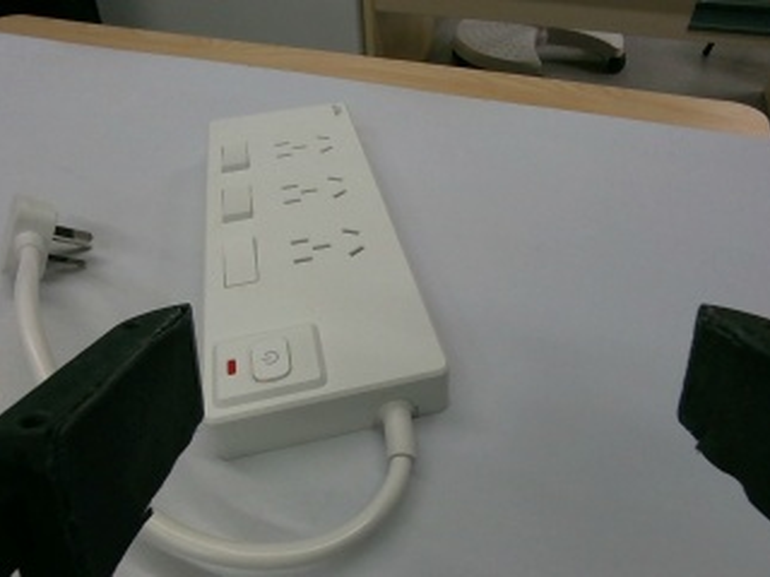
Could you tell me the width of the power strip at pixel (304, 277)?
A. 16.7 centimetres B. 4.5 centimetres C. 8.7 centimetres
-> C
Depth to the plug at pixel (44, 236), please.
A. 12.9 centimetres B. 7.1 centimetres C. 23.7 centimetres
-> C
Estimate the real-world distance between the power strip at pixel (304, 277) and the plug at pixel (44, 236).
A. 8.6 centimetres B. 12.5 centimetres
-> B
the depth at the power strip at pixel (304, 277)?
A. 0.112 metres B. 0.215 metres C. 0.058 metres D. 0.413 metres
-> B
